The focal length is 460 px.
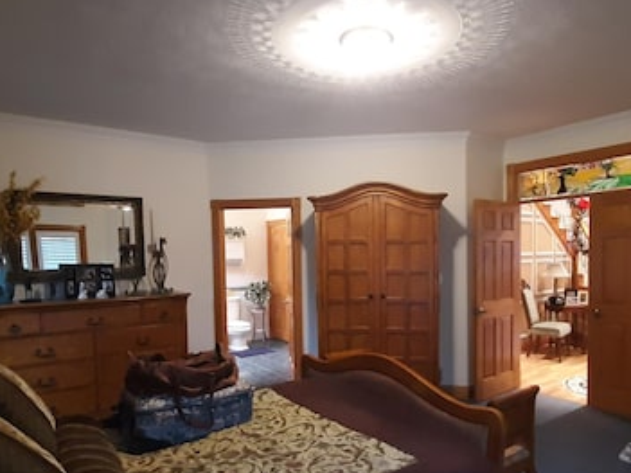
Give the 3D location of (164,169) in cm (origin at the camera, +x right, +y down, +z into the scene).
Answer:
(-142, -61, 455)

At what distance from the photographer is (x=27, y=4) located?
2.14m

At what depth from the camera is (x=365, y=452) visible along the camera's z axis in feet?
5.62

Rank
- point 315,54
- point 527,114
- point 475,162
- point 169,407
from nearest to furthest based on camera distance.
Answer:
1. point 169,407
2. point 315,54
3. point 527,114
4. point 475,162

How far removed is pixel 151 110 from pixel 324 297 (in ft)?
6.75

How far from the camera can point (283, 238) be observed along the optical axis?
295 inches

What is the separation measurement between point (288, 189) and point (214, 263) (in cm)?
107

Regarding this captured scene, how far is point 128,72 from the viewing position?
2.92m

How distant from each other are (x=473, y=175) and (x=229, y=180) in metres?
2.43

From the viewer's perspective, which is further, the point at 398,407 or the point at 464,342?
the point at 464,342

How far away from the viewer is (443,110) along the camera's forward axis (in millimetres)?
3670

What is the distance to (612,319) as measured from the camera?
3.76m

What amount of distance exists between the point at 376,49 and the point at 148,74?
4.64ft

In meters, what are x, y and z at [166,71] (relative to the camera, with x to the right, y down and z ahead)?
(-0.87, -0.97, 2.89)

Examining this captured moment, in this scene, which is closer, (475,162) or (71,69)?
(71,69)

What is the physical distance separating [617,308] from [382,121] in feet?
8.44

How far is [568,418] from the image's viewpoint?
3.70 m

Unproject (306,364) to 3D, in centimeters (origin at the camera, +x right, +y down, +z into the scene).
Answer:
(-4, 81, 282)

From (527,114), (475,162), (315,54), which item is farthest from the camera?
(475,162)

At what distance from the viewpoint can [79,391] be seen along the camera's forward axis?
3.48 meters

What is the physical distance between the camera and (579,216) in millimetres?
6895

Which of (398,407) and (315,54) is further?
(315,54)

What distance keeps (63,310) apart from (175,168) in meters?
1.73
